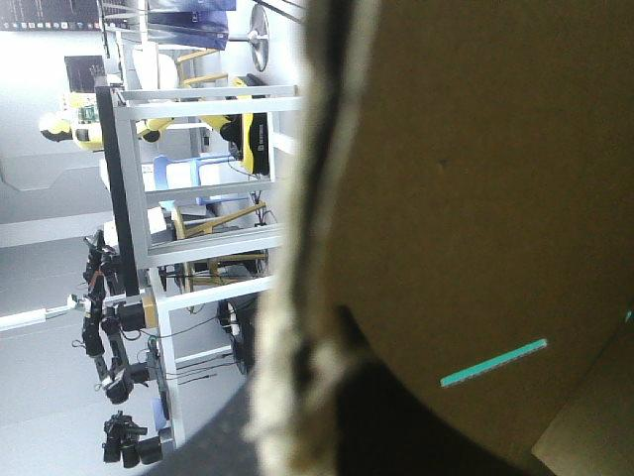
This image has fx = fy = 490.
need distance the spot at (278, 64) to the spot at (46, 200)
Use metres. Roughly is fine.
3.52 m
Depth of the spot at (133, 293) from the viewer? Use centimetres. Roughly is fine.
201 cm
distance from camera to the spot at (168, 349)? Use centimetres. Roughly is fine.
206 cm
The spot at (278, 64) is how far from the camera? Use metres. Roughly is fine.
3.36 m
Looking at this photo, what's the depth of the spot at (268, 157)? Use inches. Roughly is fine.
141 in
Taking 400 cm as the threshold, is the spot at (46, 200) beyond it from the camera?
Yes
